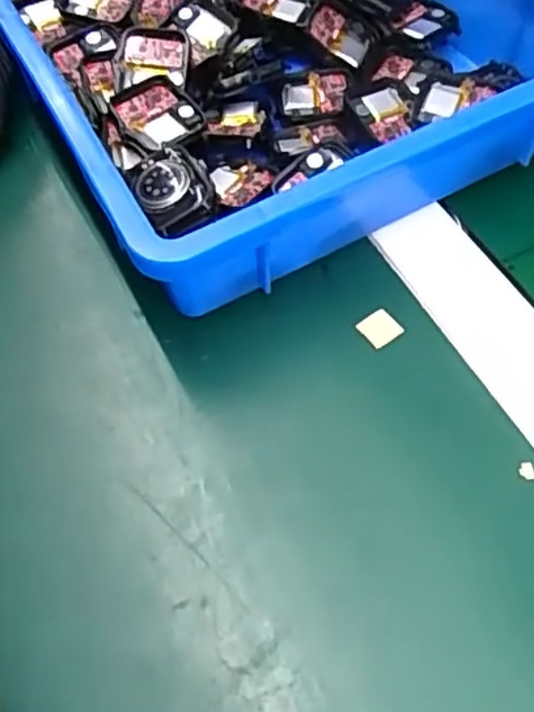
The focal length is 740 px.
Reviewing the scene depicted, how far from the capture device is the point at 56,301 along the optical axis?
13.76 inches

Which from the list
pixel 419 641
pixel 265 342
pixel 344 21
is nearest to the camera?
pixel 419 641

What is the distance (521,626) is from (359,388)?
0.106 meters

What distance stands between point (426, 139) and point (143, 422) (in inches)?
6.53

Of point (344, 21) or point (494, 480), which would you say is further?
point (344, 21)

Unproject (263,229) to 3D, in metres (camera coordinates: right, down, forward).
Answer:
(-0.001, -0.049, 0.286)

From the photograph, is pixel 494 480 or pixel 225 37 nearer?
pixel 494 480

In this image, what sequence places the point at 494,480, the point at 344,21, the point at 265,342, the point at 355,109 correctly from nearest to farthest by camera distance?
1. the point at 494,480
2. the point at 265,342
3. the point at 355,109
4. the point at 344,21

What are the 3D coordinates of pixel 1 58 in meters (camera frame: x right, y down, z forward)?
(-0.139, -0.156, 0.379)

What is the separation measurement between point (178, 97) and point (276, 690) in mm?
266

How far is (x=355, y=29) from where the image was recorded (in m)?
0.409

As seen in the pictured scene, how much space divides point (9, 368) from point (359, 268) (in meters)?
0.165

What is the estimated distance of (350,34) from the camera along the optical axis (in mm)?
407

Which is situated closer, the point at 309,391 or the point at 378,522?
the point at 378,522

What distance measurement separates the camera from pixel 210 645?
0.885ft

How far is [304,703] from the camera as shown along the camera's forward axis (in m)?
0.259

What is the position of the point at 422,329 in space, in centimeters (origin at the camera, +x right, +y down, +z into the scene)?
(6.9, -1.2, 32.9)

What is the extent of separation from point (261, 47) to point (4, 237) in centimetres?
17.1

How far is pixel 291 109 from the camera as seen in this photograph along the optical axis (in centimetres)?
38.9

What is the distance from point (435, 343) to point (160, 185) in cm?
14.0

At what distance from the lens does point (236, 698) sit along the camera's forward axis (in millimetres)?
260

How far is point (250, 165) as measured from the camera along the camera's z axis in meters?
0.360

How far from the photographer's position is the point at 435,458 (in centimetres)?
29.9
